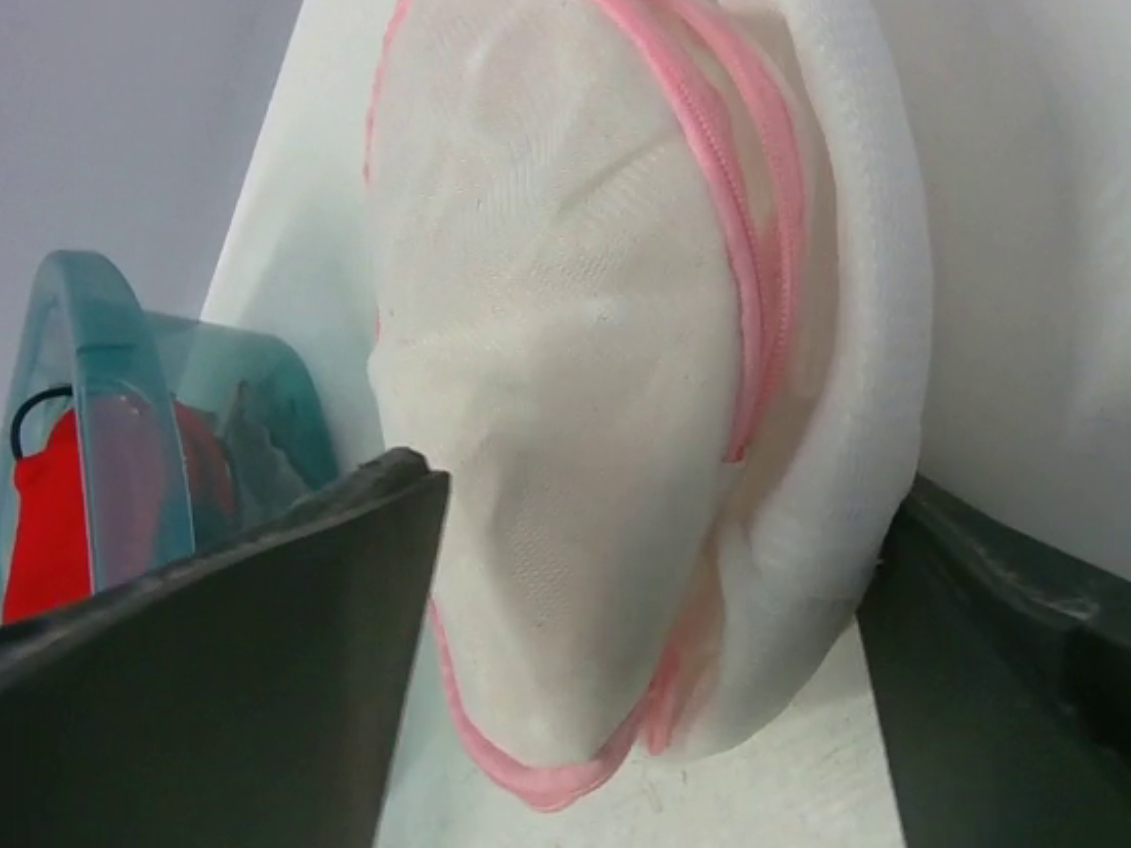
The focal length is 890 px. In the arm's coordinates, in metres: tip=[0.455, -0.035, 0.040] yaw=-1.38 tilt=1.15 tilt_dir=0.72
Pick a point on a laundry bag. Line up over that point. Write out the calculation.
Laundry bag: at (572, 384)
Where the gripper would land: (639, 470)
Offset right in the image: about 0.004 m
Offset up in the image: about 0.015 m
Image right, in the arm's axes = (cos(yaw), sin(yaw)) = (cos(-1.38), sin(-1.38)) = (0.190, -0.982)
Image up, in the arm's axes = (-sin(yaw), cos(yaw)) = (0.982, 0.190)
Move = offset right * image right + offset up * image up = 0.004 * (0.190, -0.982) + 0.015 * (0.982, 0.190) = (0.015, -0.001) m
New position = tip + move = (0.455, -0.035) + (0.015, -0.001) = (0.470, -0.036) m
Length of the move = sqrt(0.015^2 + (-0.001)^2) = 0.015 m
Already lined up (within 0.02 m)? 0.015 < 0.02, so yes
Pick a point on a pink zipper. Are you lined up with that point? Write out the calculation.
Pink zipper: at (748, 263)
Where the gripper would land: (639, 470)
Offset right in the image: about 0.032 m
Offset up in the image: about 0.030 m
Image right, in the arm's axes = (cos(yaw), sin(yaw)) = (cos(-1.38), sin(-1.38)) = (0.190, -0.982)
Image up, in the arm's axes = (-sin(yaw), cos(yaw)) = (0.982, 0.190)
Move = offset right * image right + offset up * image up = 0.032 * (0.190, -0.982) + 0.030 * (0.982, 0.190) = (0.036, -0.026) m
New position = tip + move = (0.455, -0.035) + (0.036, -0.026) = (0.491, -0.061) m
Length of the move = sqrt(0.036^2 + (-0.026)^2) = 0.044 m
Lined up (within 0.02 m)? 0.044 >= 0.02, so no
